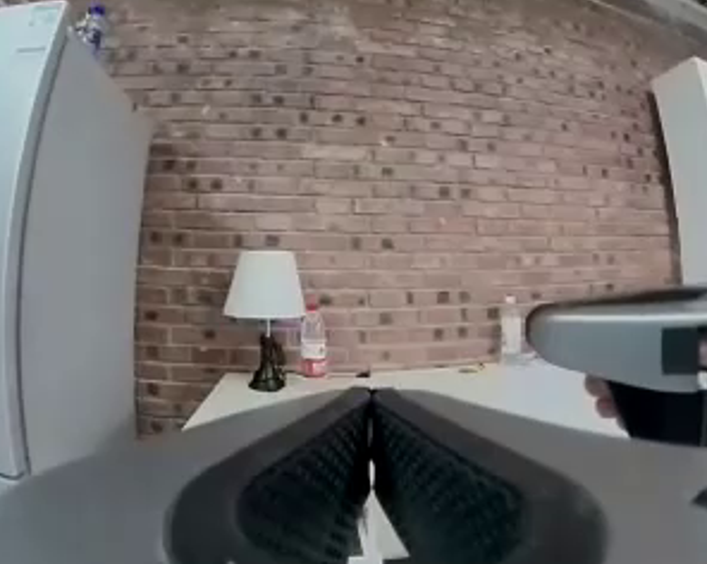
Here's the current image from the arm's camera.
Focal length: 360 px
- Could you check which is nearer to the camera, the spot at pixel (x=283, y=314) or the spot at pixel (x=548, y=211)?
= spot at pixel (x=283, y=314)
- Does the spot at pixel (x=655, y=125) appear deeper in the image than the spot at pixel (x=385, y=34)? (Y/N)
= Y
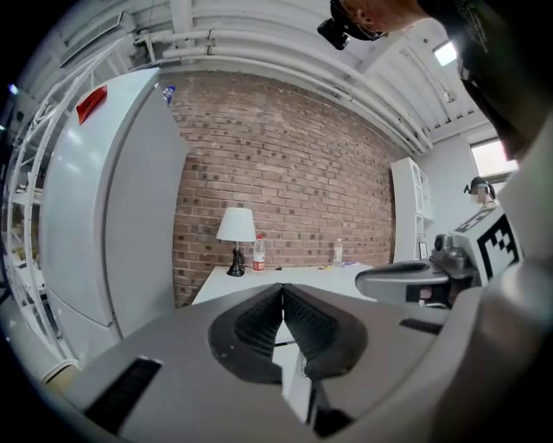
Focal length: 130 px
- Does the spot at pixel (x=217, y=271) appear deeper in the image than the spot at pixel (x=255, y=169)? (Y/N)
= N
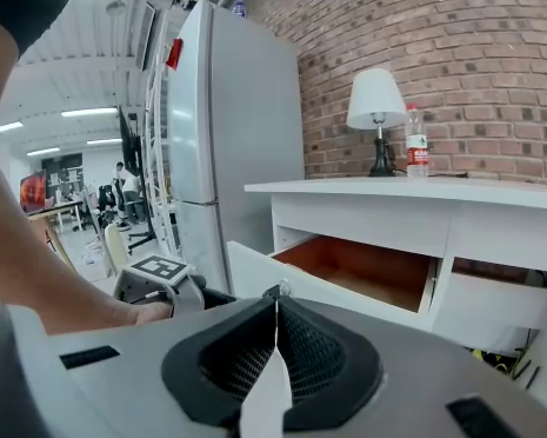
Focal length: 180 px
- Does the spot at pixel (x=398, y=74) appear deeper in the image than the spot at pixel (x=135, y=184)? (Y/N)
= N
